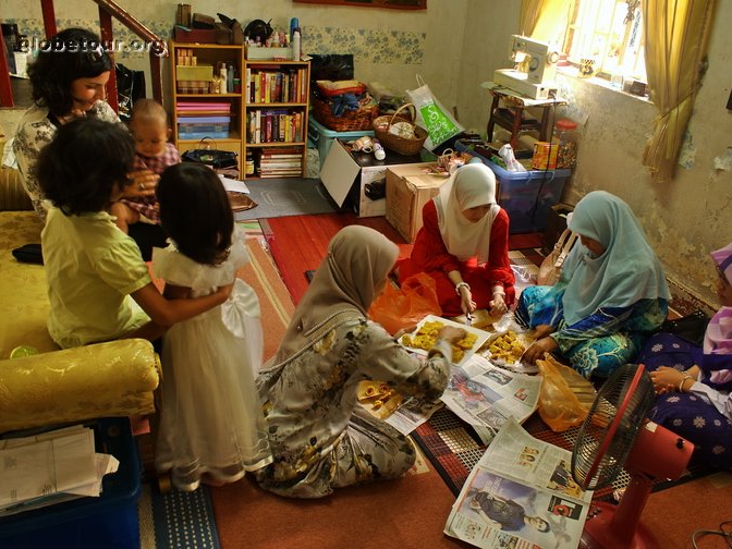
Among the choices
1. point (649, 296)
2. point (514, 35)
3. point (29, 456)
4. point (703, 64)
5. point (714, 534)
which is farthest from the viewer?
point (514, 35)

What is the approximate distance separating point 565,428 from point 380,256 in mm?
1144

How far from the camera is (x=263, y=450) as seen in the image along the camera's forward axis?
6.71ft

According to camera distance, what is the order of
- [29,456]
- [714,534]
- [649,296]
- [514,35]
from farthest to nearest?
[514,35] > [649,296] > [714,534] > [29,456]

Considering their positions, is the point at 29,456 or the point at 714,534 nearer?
the point at 29,456

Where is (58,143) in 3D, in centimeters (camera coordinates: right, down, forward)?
(-80, -34, 168)

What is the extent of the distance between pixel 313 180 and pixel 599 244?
8.64 feet

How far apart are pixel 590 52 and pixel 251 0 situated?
241 centimetres

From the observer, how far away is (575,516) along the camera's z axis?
2025 mm

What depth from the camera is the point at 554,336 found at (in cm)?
280

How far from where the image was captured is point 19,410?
1.56m

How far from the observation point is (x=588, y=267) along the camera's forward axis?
2851mm

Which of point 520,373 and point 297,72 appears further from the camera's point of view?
point 297,72

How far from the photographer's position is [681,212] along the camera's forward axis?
11.3 feet

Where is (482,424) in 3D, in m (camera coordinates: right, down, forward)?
(0.44, 0.57, 2.41)

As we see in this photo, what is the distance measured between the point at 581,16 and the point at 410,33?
1501 mm

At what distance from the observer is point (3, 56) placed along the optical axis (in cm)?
365

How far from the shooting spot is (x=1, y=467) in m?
1.58

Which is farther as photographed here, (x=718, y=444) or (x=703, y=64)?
(x=703, y=64)

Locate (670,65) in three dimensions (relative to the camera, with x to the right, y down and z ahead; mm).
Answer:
(1567, -1073, 3255)

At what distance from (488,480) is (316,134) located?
3373 mm

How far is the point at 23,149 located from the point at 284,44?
2.64m

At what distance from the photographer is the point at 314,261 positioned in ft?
12.0
